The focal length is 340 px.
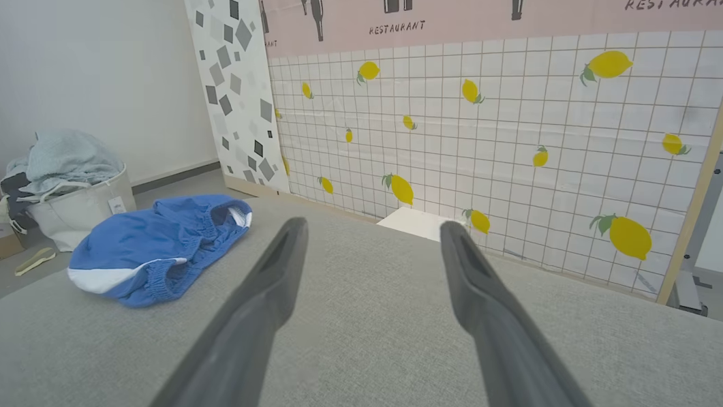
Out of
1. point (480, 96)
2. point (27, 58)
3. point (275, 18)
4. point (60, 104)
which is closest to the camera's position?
point (480, 96)

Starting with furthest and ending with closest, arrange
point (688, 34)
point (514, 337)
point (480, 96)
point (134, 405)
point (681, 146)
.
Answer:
point (480, 96)
point (681, 146)
point (688, 34)
point (134, 405)
point (514, 337)

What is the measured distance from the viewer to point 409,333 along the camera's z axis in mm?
302

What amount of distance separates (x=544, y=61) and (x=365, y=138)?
21.59 inches

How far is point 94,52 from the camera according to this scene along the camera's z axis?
1580 mm

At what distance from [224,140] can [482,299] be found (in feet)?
5.811

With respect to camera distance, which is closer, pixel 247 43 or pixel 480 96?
pixel 480 96

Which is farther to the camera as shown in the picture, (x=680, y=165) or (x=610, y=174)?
(x=610, y=174)

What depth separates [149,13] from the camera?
5.629 ft

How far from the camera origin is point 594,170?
730 millimetres

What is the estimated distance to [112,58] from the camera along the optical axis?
164.5 centimetres

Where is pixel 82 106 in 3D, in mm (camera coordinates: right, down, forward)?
(-1359, -471, 1593)

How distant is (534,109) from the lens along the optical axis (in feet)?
2.501

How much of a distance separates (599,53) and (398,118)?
0.501 m

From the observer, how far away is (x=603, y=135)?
698 mm

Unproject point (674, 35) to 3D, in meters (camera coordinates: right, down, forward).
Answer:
(0.561, -0.301, 0.575)

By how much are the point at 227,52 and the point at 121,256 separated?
1.240 metres

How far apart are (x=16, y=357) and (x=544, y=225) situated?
95.9 cm

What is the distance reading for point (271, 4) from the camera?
1.145 meters

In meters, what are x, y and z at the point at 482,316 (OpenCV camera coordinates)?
(0.028, 0.026, 0.078)

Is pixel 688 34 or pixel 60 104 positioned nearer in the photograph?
pixel 688 34

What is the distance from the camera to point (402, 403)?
0.798ft

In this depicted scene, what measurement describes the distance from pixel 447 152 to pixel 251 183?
1074 millimetres
